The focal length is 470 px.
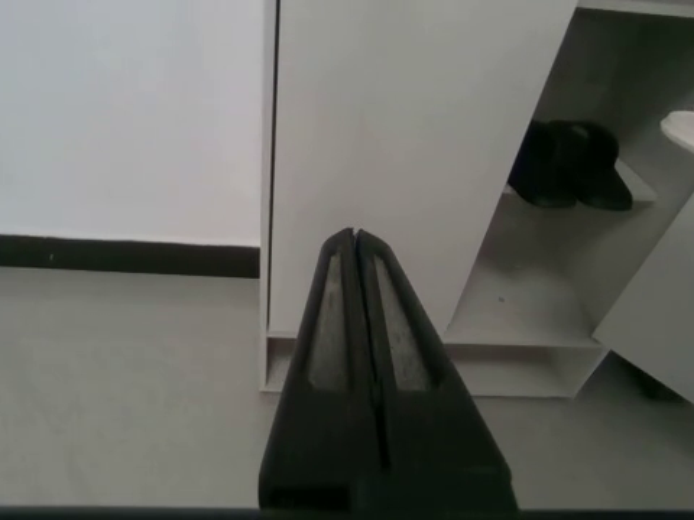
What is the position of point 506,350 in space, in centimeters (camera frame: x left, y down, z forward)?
(-29.4, 16.8, 88.7)

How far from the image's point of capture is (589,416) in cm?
84.1

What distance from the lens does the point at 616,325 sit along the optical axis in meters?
0.73

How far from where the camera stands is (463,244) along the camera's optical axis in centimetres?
60.2

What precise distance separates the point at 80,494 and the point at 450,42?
72.5 centimetres

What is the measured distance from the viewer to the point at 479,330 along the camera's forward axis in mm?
753

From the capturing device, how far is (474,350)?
2.870 ft

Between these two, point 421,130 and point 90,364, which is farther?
point 90,364

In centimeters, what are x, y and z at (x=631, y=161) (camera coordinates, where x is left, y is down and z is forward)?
(-42.2, -14.8, 72.6)

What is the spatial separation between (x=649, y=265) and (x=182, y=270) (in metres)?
0.79

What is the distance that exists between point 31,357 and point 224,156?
0.48 m

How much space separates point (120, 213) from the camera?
85.0 cm

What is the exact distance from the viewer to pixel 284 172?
19.40 inches

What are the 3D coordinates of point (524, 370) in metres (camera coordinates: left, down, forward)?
(-0.319, 0.200, 0.866)

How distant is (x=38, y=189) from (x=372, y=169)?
2.140 ft

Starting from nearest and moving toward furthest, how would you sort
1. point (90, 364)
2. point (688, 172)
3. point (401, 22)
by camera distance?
point (401, 22)
point (688, 172)
point (90, 364)

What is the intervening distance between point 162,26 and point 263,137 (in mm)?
362

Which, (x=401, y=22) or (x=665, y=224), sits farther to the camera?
(x=665, y=224)

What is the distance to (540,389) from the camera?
846mm

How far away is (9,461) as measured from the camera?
63.6cm

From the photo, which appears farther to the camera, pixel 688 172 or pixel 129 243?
pixel 129 243

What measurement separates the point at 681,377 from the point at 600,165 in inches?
12.67

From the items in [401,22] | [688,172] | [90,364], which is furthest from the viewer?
[90,364]
